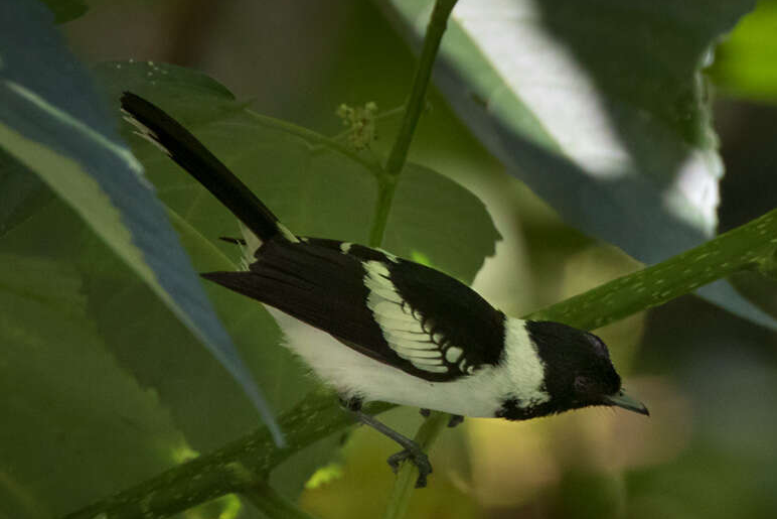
The black and white bird is approximately 4 centimeters in width.
The estimated length of the black and white bird is 15 centimeters.
